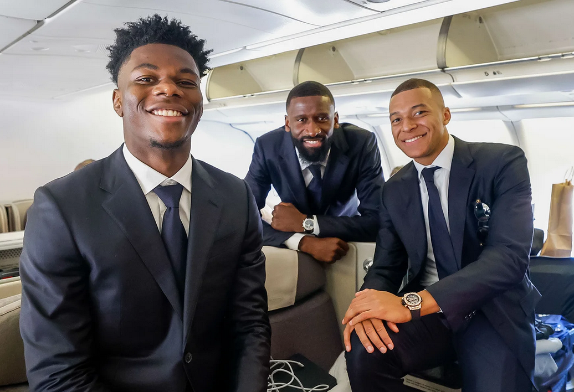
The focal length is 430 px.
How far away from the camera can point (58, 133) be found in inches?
279

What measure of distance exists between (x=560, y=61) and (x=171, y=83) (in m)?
3.47

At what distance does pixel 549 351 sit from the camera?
7.19 feet

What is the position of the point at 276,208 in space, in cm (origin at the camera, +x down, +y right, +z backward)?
(8, -7, -286)

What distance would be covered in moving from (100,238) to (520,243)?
1.73 meters

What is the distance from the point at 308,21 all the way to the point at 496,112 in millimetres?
3538

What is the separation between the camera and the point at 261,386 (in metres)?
1.55

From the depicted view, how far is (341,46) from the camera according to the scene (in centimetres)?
529

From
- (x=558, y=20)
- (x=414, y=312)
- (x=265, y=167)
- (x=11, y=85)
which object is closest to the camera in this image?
(x=414, y=312)

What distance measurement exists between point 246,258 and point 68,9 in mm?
1997

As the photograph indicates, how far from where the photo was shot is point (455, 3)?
104 inches

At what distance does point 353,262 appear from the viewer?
102 inches

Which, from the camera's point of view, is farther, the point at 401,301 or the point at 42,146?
the point at 42,146

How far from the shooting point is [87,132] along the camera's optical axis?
7.38 metres

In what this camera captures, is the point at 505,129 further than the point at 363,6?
Yes

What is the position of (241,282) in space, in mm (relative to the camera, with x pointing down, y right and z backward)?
(335, -176, -1653)

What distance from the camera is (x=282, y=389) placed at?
2.05 metres

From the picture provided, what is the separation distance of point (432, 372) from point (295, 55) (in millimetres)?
4631

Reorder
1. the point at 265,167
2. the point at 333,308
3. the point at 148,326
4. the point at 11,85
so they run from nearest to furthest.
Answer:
1. the point at 148,326
2. the point at 333,308
3. the point at 265,167
4. the point at 11,85

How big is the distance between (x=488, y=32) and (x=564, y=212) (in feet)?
6.26

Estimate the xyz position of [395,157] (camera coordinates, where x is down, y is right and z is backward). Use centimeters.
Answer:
(-71, 198, -779)

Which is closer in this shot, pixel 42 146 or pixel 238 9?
pixel 238 9

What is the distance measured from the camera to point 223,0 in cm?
257
